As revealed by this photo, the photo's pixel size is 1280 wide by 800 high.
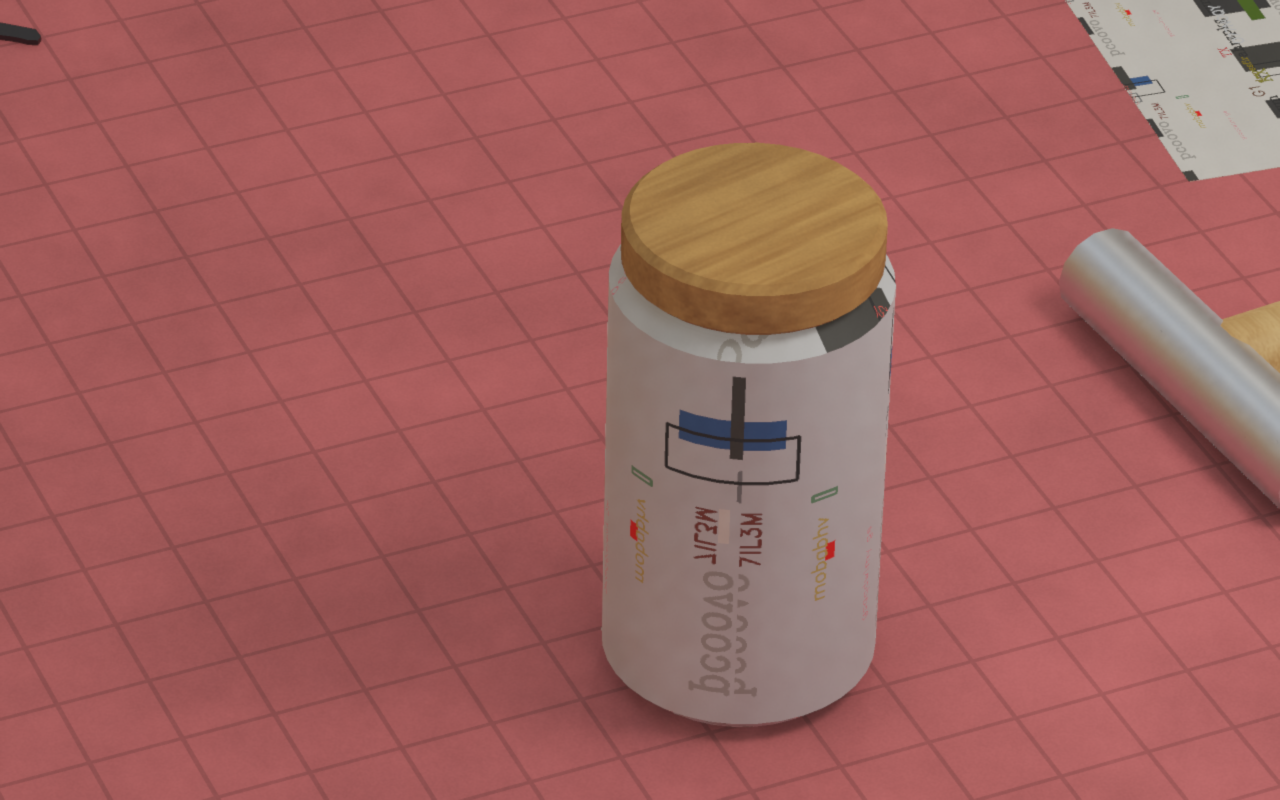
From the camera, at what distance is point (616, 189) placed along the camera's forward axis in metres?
1.618

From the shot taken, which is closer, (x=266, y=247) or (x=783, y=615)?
(x=783, y=615)

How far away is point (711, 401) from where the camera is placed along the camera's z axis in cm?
135.6

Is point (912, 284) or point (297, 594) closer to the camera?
point (297, 594)

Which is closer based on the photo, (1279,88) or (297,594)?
(297,594)

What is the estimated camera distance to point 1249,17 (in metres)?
1.699

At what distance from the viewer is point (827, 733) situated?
1.422 meters

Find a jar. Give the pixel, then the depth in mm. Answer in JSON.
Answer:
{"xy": [746, 433], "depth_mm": 1360}

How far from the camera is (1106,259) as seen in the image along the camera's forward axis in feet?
5.086

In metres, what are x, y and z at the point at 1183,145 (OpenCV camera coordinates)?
(0.161, -0.075, 1.642)

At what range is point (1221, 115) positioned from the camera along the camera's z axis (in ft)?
5.430

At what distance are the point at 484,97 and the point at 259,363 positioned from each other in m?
0.148

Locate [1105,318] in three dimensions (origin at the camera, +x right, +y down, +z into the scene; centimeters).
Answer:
(12.9, -2.3, 154.4)

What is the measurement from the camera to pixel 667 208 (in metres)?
1.364

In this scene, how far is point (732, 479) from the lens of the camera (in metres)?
1.369

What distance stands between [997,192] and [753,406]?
0.283 meters

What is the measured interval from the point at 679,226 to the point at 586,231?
0.799 feet

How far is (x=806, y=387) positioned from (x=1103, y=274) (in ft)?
0.704
